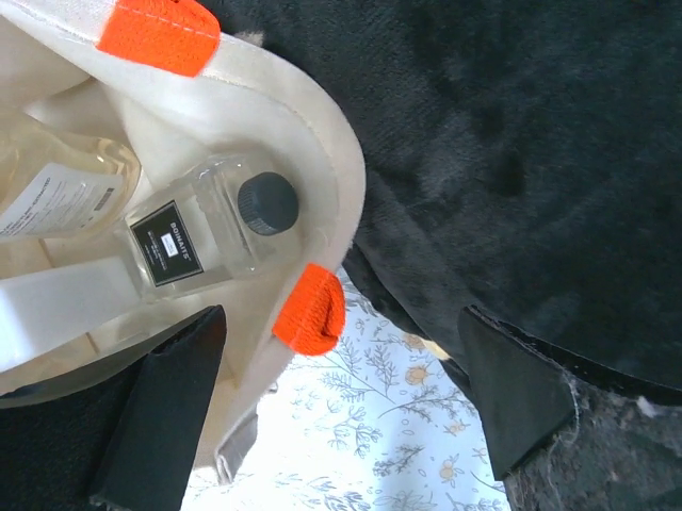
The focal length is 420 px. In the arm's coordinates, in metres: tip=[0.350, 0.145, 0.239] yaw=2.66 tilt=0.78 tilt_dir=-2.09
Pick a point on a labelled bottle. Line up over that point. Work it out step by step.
Labelled bottle: at (197, 243)
Spot straight below the gripper: (341, 297)
Offset right in the picture ~ -0.088 m
Offset up in the picture ~ 0.019 m
Picture right, in the arm's axes = (cos(yaw), sin(yaw)) = (cos(2.66), sin(2.66)) = (-0.886, 0.463)
Picture up, in the arm's axes = (-sin(yaw), cos(yaw)) = (-0.463, -0.886)
Move = offset right * picture right + offset up * picture up = -0.088 * (-0.886, 0.463) + 0.019 * (-0.463, -0.886) = (0.069, -0.058) m
New position = tip + move = (0.350, 0.145) + (0.069, -0.058) = (0.419, 0.087) m
Length of the move = sqrt(0.069**2 + (-0.058)**2) = 0.090 m
Lined up already (within 0.02 m)? 0.090 >= 0.02, so no
